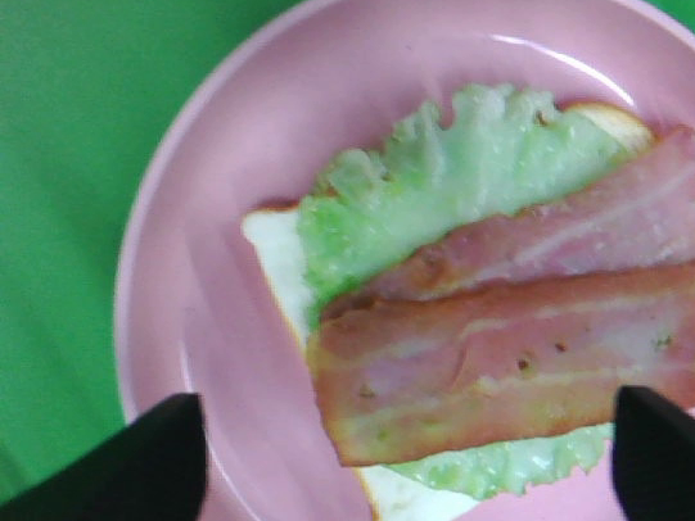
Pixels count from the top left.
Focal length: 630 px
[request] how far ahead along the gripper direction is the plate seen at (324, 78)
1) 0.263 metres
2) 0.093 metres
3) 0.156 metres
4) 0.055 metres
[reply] 2
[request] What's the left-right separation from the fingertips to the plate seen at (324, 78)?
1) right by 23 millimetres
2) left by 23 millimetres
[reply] 2
